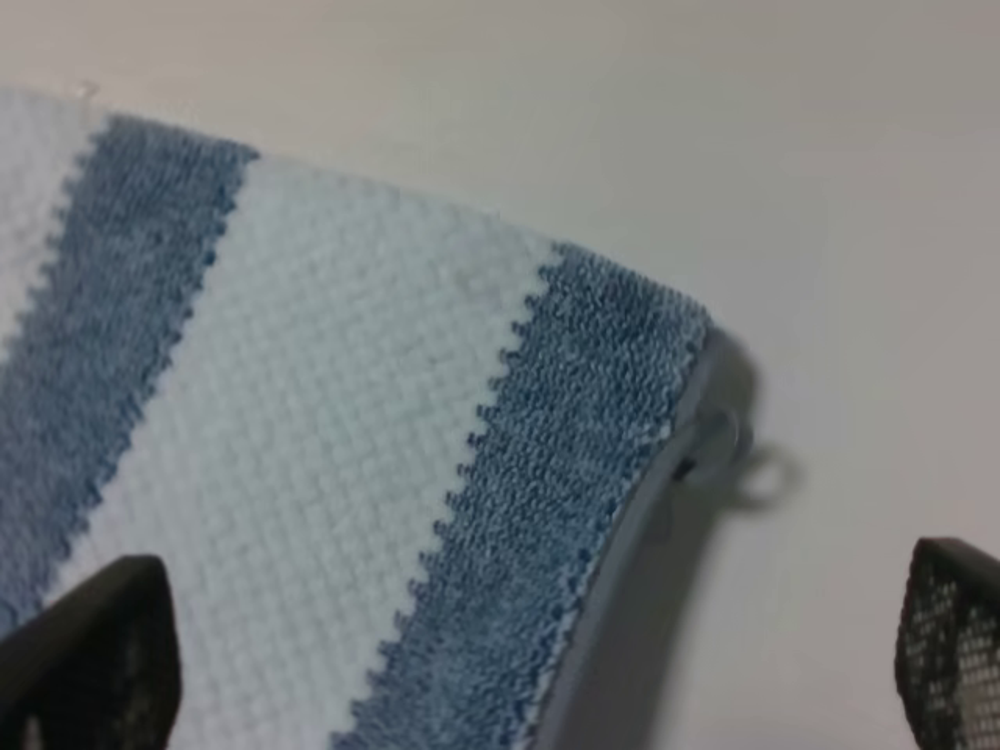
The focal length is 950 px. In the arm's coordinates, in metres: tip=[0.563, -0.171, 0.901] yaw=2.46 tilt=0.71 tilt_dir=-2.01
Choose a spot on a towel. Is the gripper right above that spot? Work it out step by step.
Towel: at (377, 410)
Spot straight below the gripper: (597, 638)
Error right in the picture ≈ -0.057 m
Error up in the picture ≈ 0.061 m
Picture right, in the arm's axes = (cos(yaw), sin(yaw)) = (cos(2.46), sin(2.46)) = (-0.777, 0.630)
Picture up, in the arm's axes = (-sin(yaw), cos(yaw)) = (-0.630, -0.777)
Move = error right · picture right + error up · picture up = -0.057 · (-0.777, 0.630) + 0.061 · (-0.630, -0.777) = (0.006, -0.083) m
New position = tip + move = (0.563, -0.171) + (0.006, -0.083) = (0.569, -0.254) m
Distance to move = √(0.006² + (-0.083)²) = 0.083 m
Lined up (within 0.02 m)? 0.083 ≥ 0.02, so no
